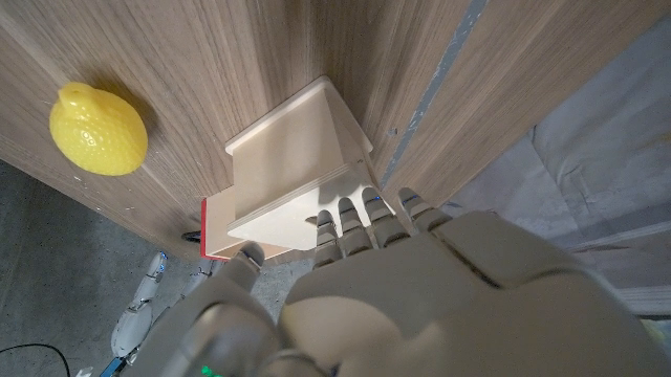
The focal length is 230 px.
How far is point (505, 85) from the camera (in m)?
0.302
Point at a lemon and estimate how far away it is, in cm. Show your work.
Pixel: (98, 129)
Opposite edges: (85, 169), (112, 93)
Size in pixels = sqrt((112 - 85)^2 + (169 - 93)^2) = 81 px
Actual size: about 6.1 cm
Distance from the camera = focal length * actual size / size in pixels = 230 * 6.1 / 81 = 17.3 cm
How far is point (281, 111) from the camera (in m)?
0.244
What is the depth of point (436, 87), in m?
0.279
